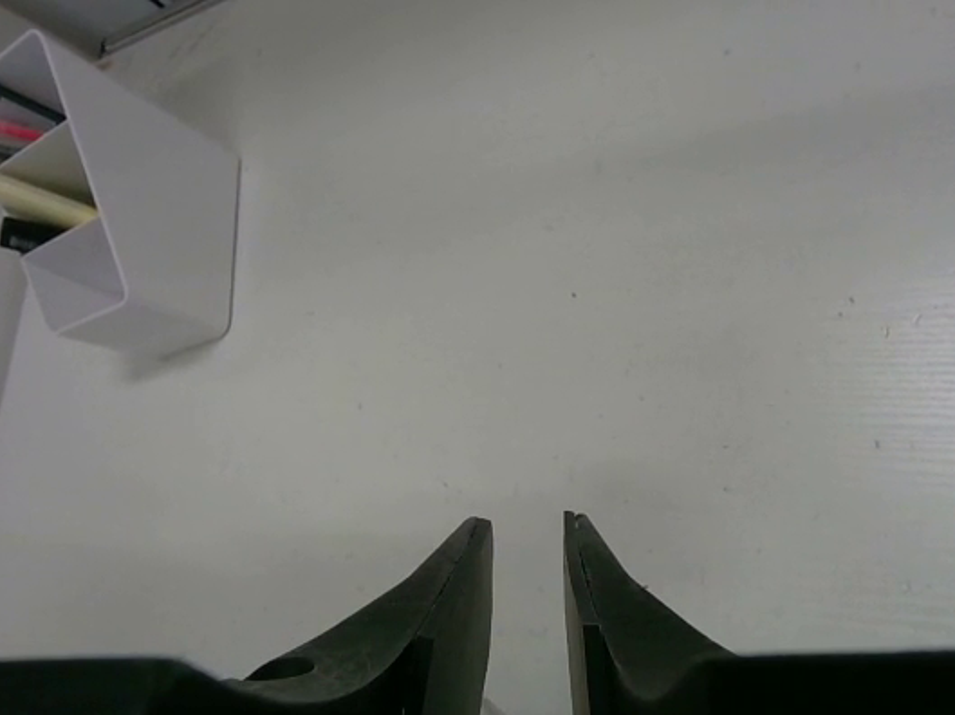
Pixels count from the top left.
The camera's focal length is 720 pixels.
Along where the gripper points, the separation between its tips and the white container located at (138, 280) is 10.3 in.
The white container located at (138, 280) is positioned to the gripper's left.
